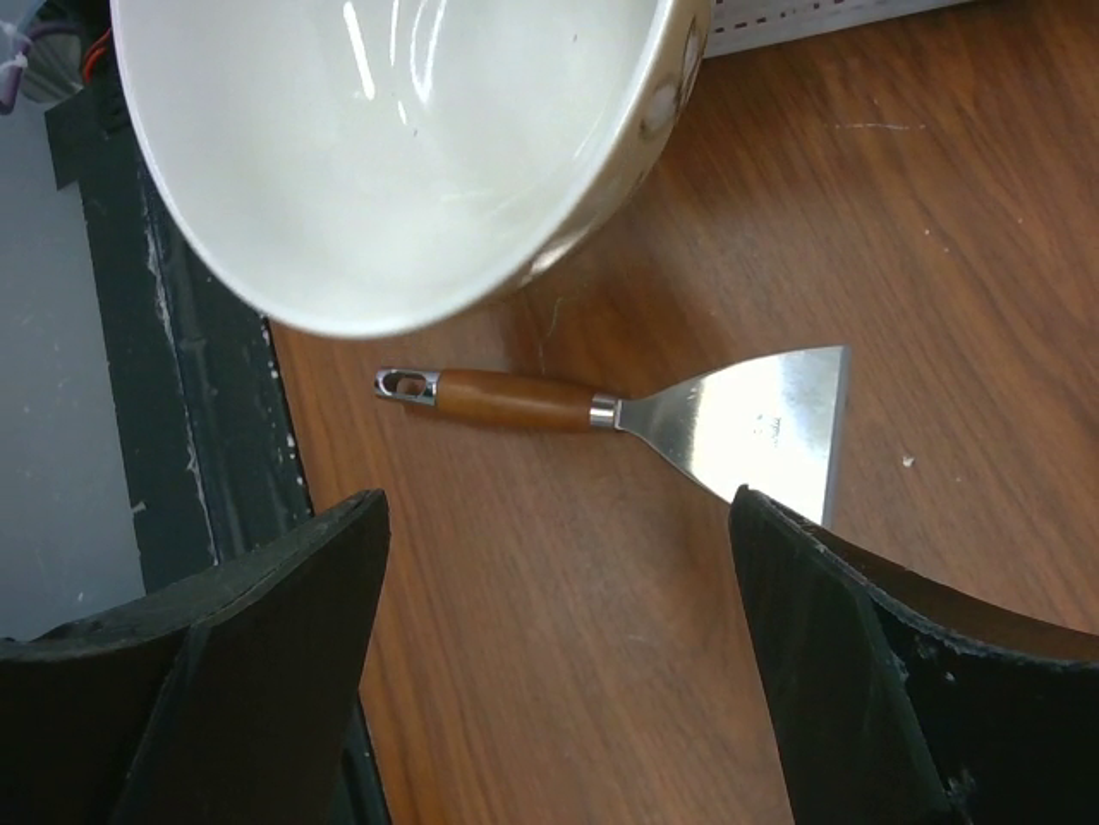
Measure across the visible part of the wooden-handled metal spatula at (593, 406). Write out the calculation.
Physical size ~ 22.2 cm
Opposite edges: (377, 379), (839, 437)
Size in pixels = sqrt((839 - 377)**2 + (437 - 379)**2) = 466 px
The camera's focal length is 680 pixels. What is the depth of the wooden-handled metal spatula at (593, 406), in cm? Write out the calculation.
Depth = focal length * physical size / size in pixels = 680 * 22.2 / 466 = 32.4 cm
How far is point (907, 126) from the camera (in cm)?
31.4
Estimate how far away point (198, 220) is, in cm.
20.0
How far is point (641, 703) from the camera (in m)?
0.30
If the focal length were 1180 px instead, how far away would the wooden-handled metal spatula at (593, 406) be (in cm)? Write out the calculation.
Depth = focal length * physical size / size in pixels = 1180 * 22.2 / 466 = 56.2 cm
